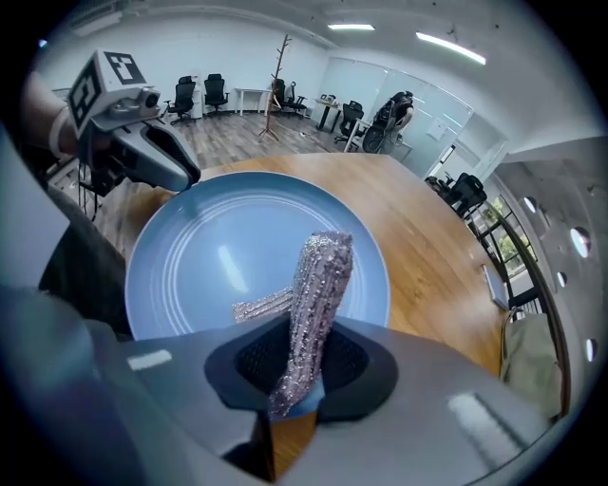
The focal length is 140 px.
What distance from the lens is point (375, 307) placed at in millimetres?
124

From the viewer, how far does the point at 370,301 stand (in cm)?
12.9

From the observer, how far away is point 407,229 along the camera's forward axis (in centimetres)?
26.6

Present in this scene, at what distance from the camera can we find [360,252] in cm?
16.5

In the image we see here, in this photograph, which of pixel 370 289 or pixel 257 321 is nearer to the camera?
pixel 257 321

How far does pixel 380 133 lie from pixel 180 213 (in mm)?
2666

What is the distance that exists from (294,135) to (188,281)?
11.166 ft

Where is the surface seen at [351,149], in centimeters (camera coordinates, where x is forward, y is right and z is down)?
(297.6, 113.7, -226.2)

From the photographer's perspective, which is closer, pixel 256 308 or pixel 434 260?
pixel 256 308

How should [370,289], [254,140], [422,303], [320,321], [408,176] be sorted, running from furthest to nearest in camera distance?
[254,140]
[408,176]
[422,303]
[370,289]
[320,321]

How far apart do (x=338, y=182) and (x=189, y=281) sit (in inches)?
12.04

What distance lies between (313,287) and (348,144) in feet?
10.969

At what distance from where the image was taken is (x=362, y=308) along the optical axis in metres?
0.126

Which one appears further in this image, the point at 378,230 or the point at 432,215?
the point at 432,215

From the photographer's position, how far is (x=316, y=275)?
7.5cm

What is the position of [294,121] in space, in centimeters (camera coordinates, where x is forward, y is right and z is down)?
(329.9, -29.1, -342.2)

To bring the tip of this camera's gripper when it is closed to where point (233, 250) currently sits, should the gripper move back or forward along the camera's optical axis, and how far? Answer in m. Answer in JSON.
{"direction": "forward", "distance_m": 0.039}

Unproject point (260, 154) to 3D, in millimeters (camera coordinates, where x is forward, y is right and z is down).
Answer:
(1810, -624, -1285)

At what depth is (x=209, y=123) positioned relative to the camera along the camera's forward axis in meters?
2.236

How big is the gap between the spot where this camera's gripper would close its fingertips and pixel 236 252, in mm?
88

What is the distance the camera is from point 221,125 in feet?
7.411

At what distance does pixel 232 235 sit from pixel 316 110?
5.783 metres

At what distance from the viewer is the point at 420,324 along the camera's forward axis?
6.03 inches

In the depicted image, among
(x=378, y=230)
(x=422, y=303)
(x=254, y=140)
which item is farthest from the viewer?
(x=254, y=140)

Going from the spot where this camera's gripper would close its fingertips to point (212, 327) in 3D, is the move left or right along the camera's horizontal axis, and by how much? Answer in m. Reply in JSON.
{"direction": "left", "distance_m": 0.071}

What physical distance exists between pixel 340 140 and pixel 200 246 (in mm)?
4039

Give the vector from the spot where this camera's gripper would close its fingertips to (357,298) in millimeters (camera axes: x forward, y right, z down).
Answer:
(26, 60, 1)
